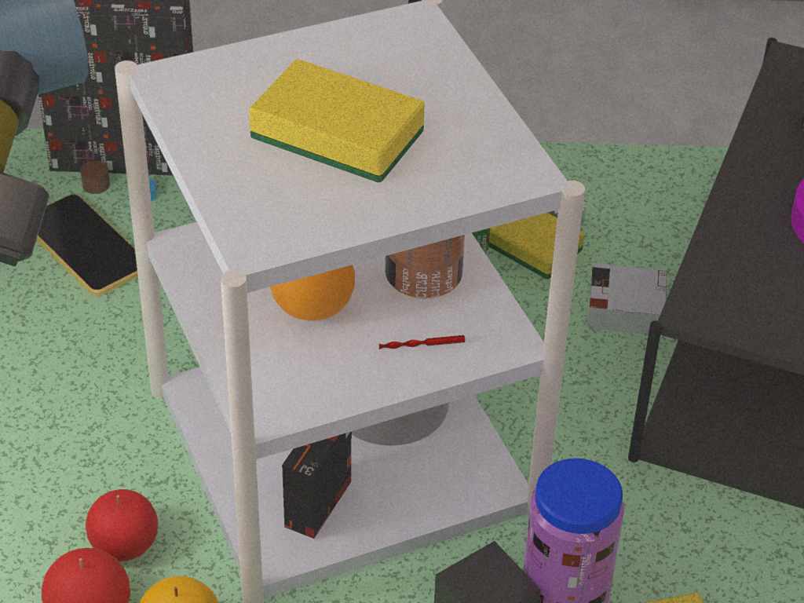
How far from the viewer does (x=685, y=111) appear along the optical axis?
10.074ft

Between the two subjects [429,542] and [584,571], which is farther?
[429,542]

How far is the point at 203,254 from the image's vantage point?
154.3 centimetres

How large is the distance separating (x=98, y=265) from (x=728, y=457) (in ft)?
2.14

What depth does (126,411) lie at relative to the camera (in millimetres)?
1677

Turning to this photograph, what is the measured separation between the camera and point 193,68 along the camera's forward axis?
143.4cm

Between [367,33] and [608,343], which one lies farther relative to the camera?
[608,343]

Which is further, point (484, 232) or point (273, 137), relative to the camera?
point (484, 232)

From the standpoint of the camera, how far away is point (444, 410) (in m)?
1.64

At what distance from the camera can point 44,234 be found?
1.84m

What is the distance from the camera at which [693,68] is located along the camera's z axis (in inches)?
124.33

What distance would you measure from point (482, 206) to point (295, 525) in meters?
0.38

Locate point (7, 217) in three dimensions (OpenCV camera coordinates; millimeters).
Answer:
(-300, -64, 1363)

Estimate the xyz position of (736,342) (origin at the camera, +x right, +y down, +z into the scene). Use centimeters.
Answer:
(28.3, 3.5, 151.5)

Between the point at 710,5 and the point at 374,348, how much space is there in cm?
201.0

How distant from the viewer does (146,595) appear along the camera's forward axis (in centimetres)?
146.0

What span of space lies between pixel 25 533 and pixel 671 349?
2.100 feet
